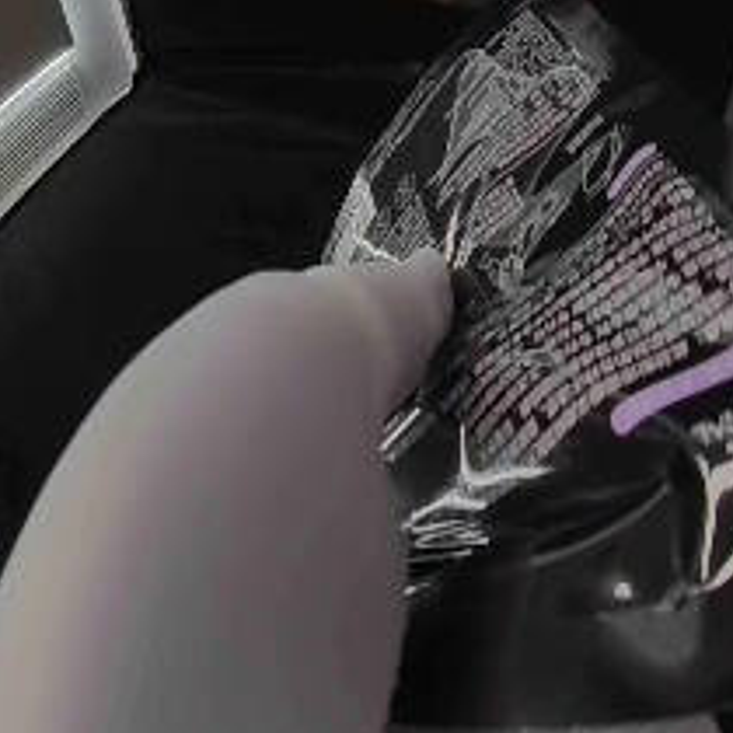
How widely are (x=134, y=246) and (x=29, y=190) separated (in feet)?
1.84

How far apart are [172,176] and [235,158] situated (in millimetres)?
174

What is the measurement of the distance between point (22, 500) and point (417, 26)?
1.28 m

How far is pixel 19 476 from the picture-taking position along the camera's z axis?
2.307 feet

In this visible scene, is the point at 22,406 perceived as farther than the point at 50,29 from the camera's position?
No

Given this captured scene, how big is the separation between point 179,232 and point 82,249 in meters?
0.27

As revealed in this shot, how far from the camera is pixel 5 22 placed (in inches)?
37.59

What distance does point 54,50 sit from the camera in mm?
1135

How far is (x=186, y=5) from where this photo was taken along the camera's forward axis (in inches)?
49.43

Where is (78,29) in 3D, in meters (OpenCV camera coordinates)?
(-0.889, -0.863, 1.164)

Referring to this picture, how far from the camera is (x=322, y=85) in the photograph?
1.26 metres

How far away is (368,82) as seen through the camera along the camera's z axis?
125.6 cm

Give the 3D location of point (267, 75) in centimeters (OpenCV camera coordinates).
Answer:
(-29.3, -71.9, 131.9)

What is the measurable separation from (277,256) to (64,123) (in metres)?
0.96

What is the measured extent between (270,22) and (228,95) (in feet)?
0.73

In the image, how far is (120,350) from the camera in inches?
33.18

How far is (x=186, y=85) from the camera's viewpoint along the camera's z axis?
1.40m

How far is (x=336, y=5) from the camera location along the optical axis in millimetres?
1165

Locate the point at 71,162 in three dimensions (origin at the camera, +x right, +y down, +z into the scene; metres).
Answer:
(-0.918, -0.521, 1.243)

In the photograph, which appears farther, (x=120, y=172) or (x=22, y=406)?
(x=120, y=172)
